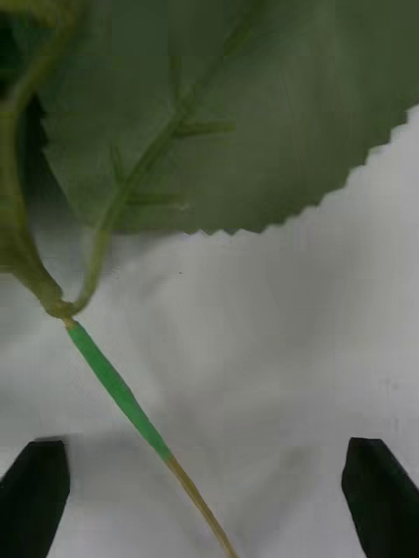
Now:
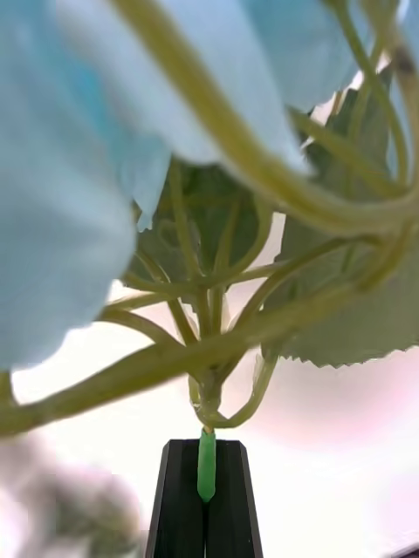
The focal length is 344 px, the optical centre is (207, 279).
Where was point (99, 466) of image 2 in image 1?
out of view
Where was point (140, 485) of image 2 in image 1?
out of view
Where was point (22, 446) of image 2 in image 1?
out of view
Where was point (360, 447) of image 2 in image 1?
out of view
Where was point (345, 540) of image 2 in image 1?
out of view
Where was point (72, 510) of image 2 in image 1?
out of view
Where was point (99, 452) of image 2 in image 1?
out of view
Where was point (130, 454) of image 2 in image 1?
out of view
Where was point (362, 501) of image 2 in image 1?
out of view
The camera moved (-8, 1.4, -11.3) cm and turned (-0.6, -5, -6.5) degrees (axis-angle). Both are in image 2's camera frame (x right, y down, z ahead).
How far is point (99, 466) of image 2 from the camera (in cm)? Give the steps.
Match in image 1: out of view, so can't triangulate
Depth: about 24.2 cm
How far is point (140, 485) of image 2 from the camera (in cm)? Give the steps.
Match in image 1: out of view, so can't triangulate
Depth: about 25.0 cm
